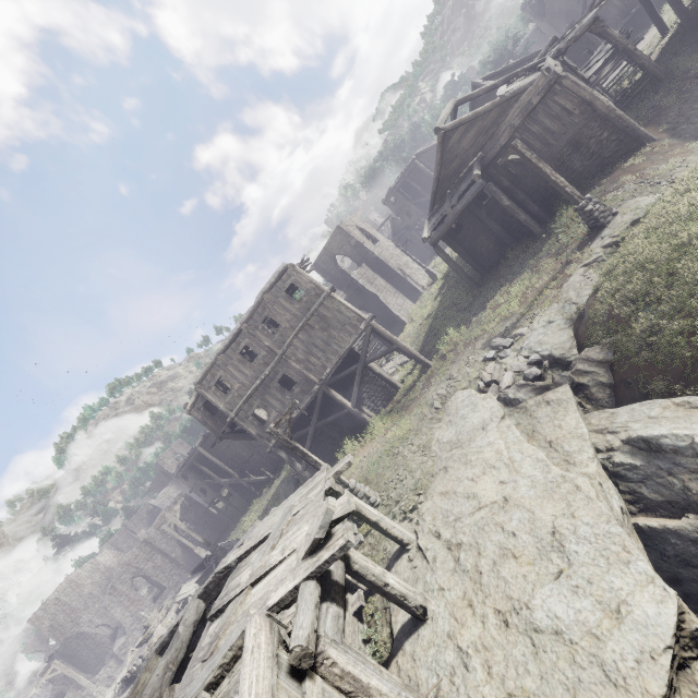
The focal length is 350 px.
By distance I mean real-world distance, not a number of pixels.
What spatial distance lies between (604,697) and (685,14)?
1279 inches

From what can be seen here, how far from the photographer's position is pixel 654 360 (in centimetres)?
820

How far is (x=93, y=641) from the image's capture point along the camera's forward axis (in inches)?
1697

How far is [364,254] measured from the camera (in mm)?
36656

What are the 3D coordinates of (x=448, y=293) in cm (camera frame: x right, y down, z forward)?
(787, -434, 2752)

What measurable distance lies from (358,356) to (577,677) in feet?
60.5

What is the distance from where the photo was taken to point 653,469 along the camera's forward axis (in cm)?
684

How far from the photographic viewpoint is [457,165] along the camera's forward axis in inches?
803

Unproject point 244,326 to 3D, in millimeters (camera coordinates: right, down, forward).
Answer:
(-5969, -1281, 20000)

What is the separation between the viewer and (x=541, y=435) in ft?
31.6

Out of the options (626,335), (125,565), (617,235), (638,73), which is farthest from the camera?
(125,565)

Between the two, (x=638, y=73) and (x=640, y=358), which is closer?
(x=640, y=358)

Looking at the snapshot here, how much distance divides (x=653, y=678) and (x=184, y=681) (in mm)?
6109

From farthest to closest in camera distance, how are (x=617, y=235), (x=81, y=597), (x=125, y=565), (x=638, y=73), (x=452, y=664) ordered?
(x=81, y=597) → (x=125, y=565) → (x=638, y=73) → (x=617, y=235) → (x=452, y=664)

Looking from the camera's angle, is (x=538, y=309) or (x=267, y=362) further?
(x=267, y=362)

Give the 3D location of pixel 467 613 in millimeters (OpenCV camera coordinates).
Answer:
(2154, 4813, 6352)

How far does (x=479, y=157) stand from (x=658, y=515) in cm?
1907

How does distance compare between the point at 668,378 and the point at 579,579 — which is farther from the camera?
the point at 668,378

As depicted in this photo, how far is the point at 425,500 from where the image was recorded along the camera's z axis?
34.3 feet

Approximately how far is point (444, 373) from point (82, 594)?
65502 mm

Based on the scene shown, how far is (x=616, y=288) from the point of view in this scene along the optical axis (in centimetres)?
1013

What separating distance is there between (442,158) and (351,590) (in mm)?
21443

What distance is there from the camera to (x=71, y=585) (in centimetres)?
5125
